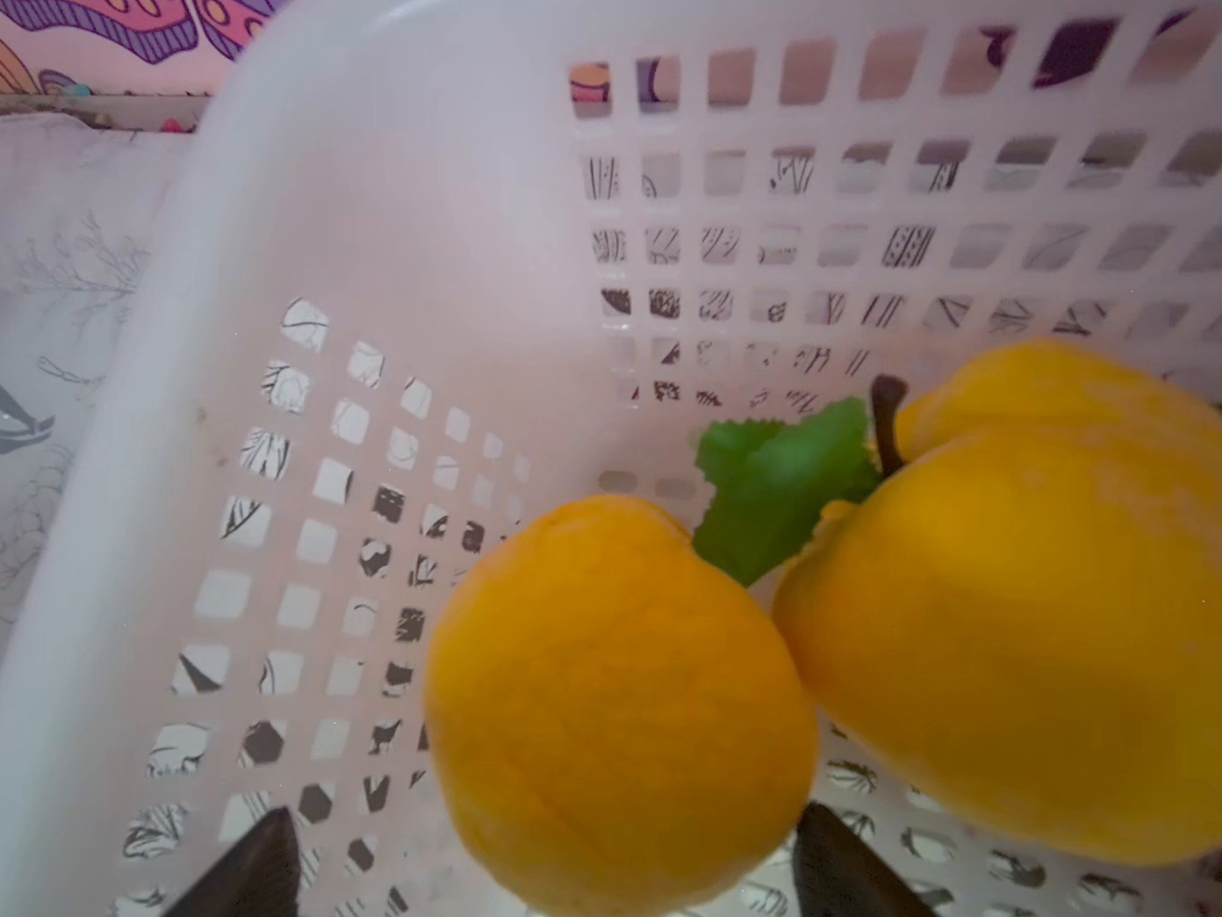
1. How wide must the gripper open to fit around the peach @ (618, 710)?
~2.3 inches.
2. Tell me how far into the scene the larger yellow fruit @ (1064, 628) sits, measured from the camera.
~2.9 inches.
